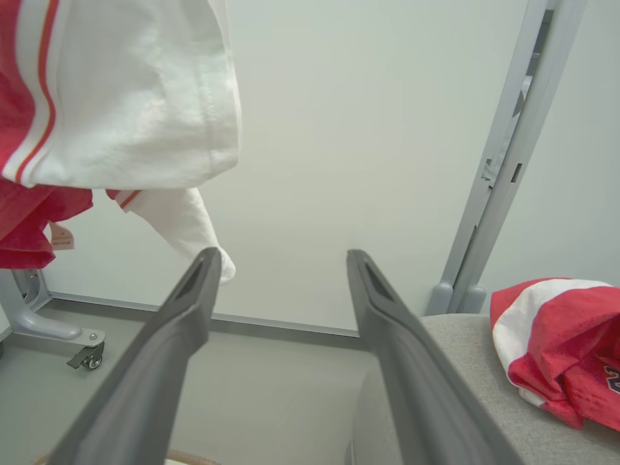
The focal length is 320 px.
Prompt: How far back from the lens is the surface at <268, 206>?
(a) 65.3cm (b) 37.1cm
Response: a

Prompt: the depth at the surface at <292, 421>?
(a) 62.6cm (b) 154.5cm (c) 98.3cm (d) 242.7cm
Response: a

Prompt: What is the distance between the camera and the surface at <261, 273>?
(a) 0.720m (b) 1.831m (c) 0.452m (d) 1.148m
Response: a

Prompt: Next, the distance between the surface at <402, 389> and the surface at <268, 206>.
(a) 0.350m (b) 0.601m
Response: b

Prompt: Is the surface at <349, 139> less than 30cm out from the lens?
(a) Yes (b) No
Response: b

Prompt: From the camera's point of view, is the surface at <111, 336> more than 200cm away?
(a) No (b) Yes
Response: a

